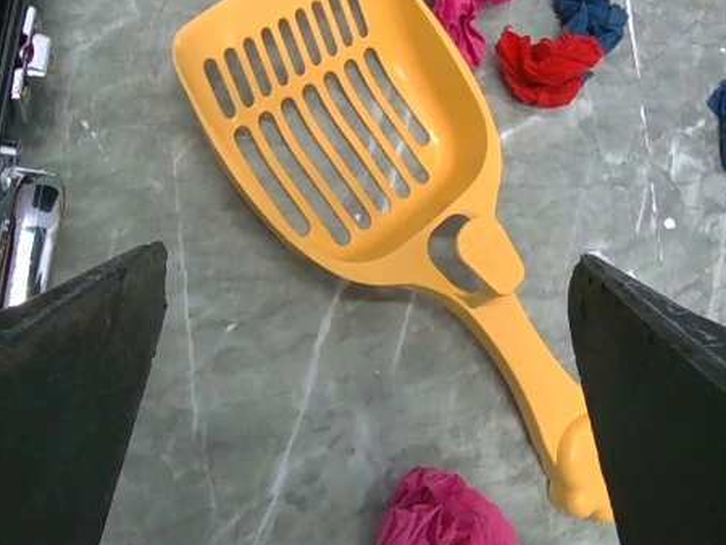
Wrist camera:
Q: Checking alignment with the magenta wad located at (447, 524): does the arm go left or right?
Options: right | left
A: right
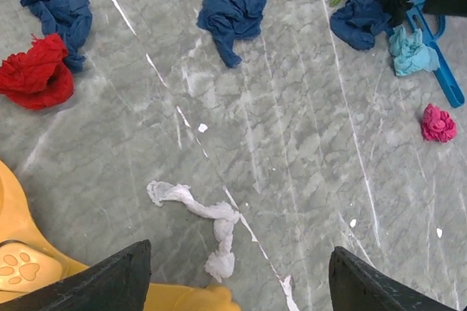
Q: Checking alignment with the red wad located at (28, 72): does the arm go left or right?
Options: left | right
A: left
